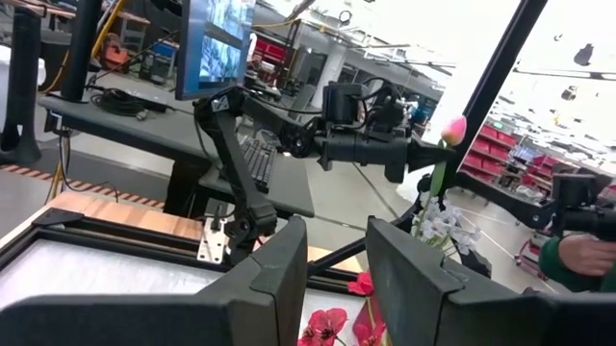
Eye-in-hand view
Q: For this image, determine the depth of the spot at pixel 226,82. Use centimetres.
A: 116.4 centimetres
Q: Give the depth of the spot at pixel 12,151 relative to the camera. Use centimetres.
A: 217.3 centimetres
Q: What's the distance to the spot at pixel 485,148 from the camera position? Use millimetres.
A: 4863 millimetres
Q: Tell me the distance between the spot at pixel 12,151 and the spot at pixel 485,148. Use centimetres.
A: 554.1 centimetres
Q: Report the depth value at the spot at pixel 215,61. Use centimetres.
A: 99.8 centimetres
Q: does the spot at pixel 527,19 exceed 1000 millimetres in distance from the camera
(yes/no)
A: no
